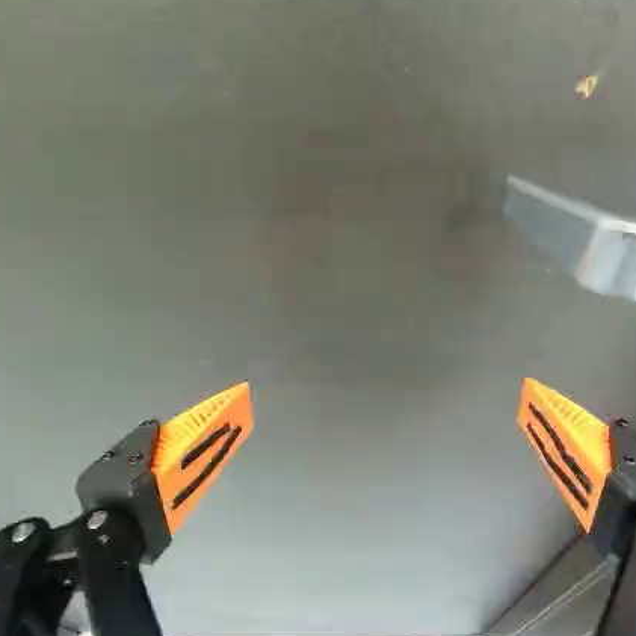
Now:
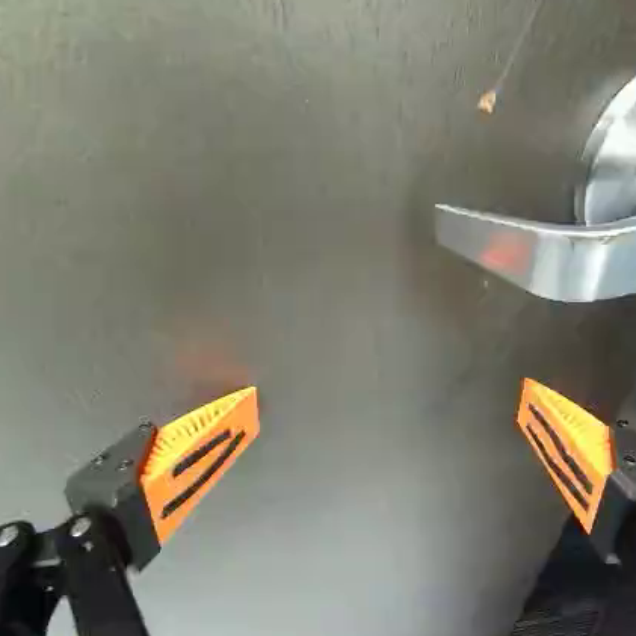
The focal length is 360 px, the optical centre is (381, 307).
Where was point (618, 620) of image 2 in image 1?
on the gripper
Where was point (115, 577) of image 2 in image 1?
on the gripper
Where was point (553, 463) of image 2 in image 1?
on the gripper
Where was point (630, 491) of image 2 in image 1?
on the gripper
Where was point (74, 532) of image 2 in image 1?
on the gripper
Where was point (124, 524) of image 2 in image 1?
on the gripper
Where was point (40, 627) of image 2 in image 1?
on the gripper
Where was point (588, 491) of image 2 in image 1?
on the gripper
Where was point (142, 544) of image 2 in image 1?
on the gripper
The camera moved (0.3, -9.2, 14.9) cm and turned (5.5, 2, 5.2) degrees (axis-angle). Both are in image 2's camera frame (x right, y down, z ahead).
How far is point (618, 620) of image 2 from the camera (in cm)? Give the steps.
In image 1: it moves with the camera, so can't triangulate
Depth by eye ≈ 8.0 cm
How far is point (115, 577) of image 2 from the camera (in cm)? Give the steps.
In image 1: it moves with the camera, so can't triangulate
Depth by eye ≈ 8.7 cm
